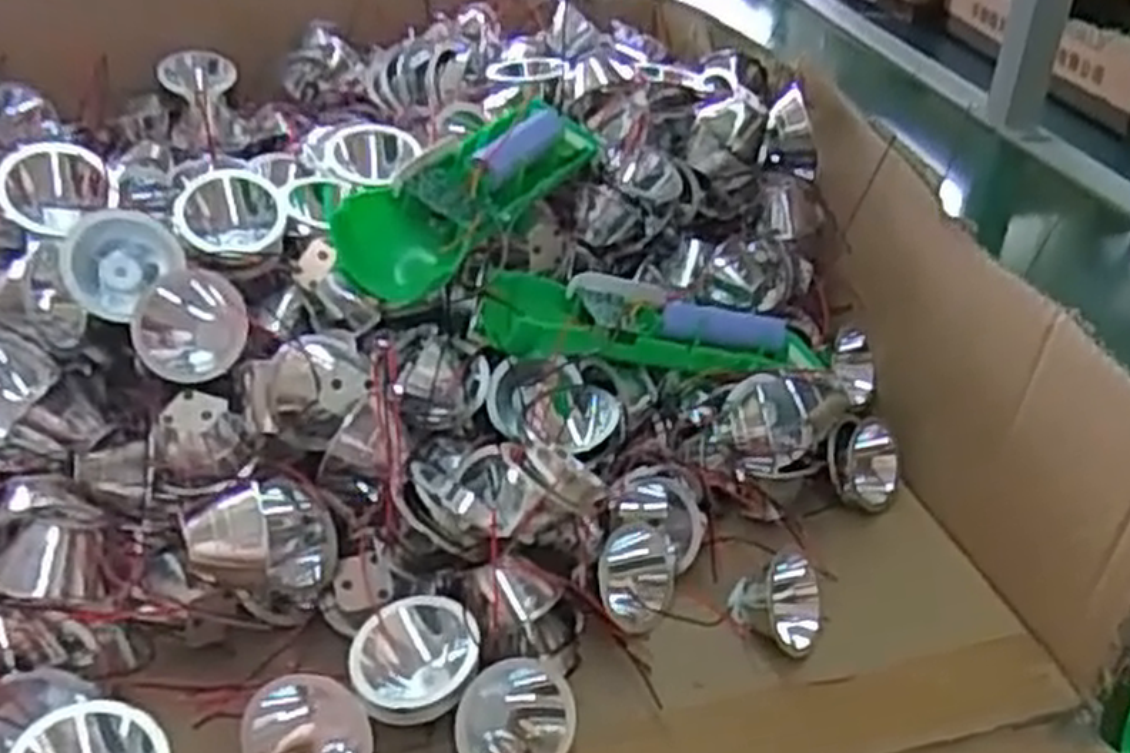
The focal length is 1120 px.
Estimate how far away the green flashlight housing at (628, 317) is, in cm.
52.4
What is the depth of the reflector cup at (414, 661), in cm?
40.5
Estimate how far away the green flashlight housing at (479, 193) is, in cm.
51.5
